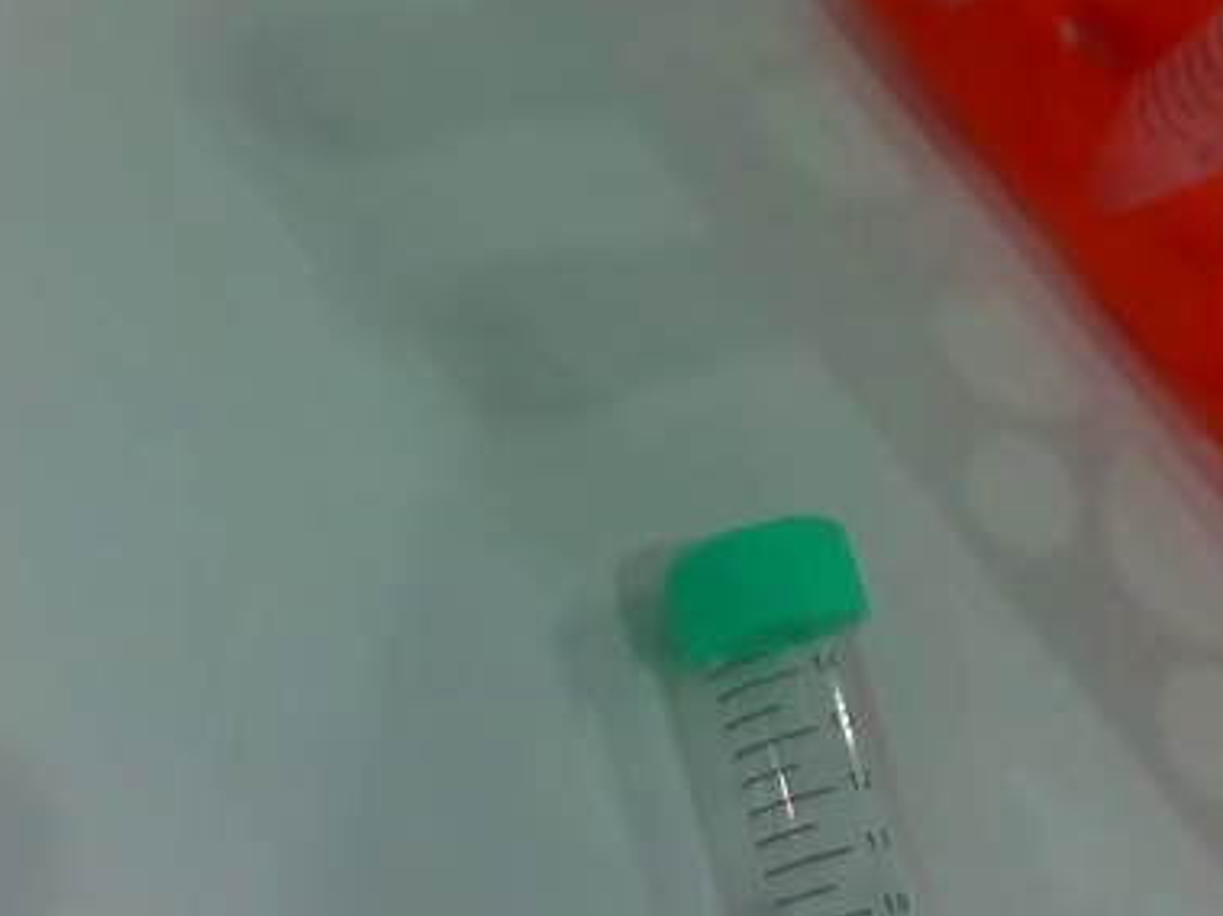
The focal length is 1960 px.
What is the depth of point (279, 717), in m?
0.197
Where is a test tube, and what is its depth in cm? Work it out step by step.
Pixel: (805, 836)
Endpoints: (718, 868), (901, 829)
Span in the image = √((901 − 718)² + (868 − 829)²) = 187 px
True span ≈ 2.0 cm
Distance = focal length × true span / span in the image = 1960 × 2.0 / 187 = 21.0 cm
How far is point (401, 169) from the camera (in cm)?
23.0
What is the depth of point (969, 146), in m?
0.267
